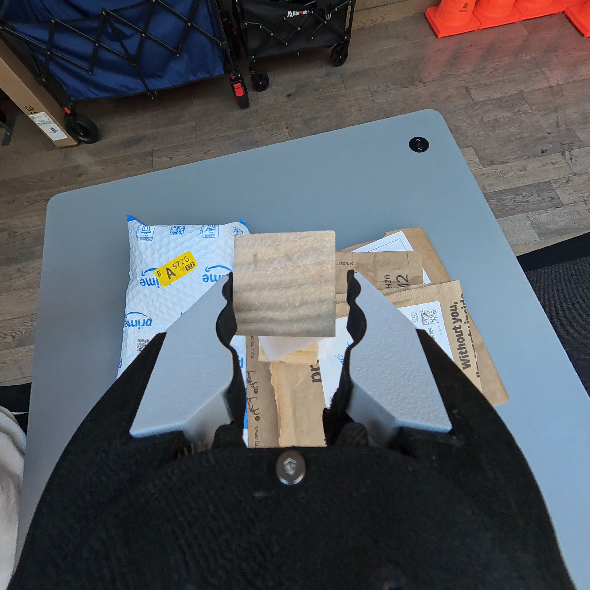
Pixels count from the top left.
> What's the distance to the spot at (24,472) from the camera position?
~0.336 metres.
> Farther one, the spot at (254,117) or the spot at (38,562)?
The spot at (254,117).
> Estimate depth: the spot at (81,522).
~0.046 metres.
> Check whether the distance from the camera to the spot at (327,319) is below 0.074 metres.
No.
> How far does the camera sit from the spot at (192,131)?
~1.660 metres.
> what depth is the spot at (122,25) at
~1.229 metres.
